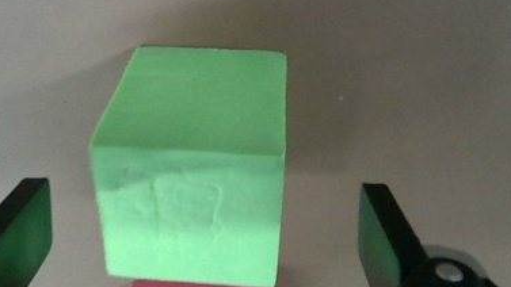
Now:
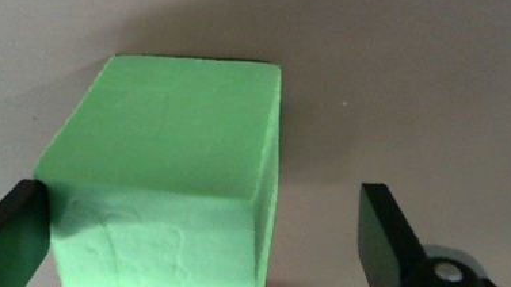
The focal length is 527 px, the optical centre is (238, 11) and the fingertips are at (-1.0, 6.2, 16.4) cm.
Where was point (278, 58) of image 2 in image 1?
[284, 51]
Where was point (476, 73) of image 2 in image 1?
[460, 75]
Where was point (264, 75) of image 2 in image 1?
[275, 61]
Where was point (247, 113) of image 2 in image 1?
[265, 91]
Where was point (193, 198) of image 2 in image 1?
[233, 156]
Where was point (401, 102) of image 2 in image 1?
[393, 98]
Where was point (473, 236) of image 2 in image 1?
[462, 230]
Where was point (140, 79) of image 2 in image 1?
[167, 65]
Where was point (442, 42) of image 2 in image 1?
[429, 46]
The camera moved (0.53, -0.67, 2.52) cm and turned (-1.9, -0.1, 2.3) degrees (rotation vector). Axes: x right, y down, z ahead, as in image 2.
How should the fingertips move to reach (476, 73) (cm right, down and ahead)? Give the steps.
In image 1: (460, 75)
Lens distortion: small
Without the rotation = (460, 75) rotated by (1.9, 0.1, -2.3) degrees = (462, 48)
Disparity in y = 48 - 73 = -25 px
Pixels from centre = 48 - 11 = 37 px
Depth = (focal length * move down - pixels from centre * move ahead) / disparity = (527 * (-0.67) - 37 * 2.52) / (-25) = (-353.09 - 93.24) / (-25) = -446.33 / (-25) = 17.9 cm
Right of the camera = (x - centre x) * depth / focal length = (476 - 238) * 17.9 / 527 = 8.1 cm
Down from the camera = (y - centre y) * depth / focal length = (73 - 11) * 17.9 / 527 = 2.1 cm
From the fingertips = (right, down, depth) - fingertips = (8.1, 2.1, 17.9) - (-1.0, 6.2, 16.4) = (9.1, -4.1, 1.5) cm
Is that point where the fingertips would close? no
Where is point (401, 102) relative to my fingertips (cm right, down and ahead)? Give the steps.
In image 1: (393, 98)
Lens distortion: small
Without the rotation = (393, 98) rotated by (1.9, 0.1, -2.3) degrees = (396, 74)
Disparity in y = 74 - 102 = -28 px
Pixels from centre = 74 - 11 = 63 px
Depth = (focal length * move down - pixels from centre * move ahead) / disparity = (527 * (-0.67) - 63 * 2.52) / (-28) = (-353.09 - 158.76) / (-28) = -511.85 / (-28) = 18.3 cm
Right of the camera = (x - centre x) * depth / focal length = (401 - 238) * 18.3 / 527 = 5.7 cm
Down from the camera = (y - centre y) * depth / focal length = (102 - 11) * 18.3 / 527 = 3.2 cm
From the fingertips = (right, down, depth) - fingertips = (5.7, 3.2, 18.3) - (-1.0, 6.2, 16.4) = (6.7, -3.0, 1.9) cm
Is that point where the fingertips would close? no
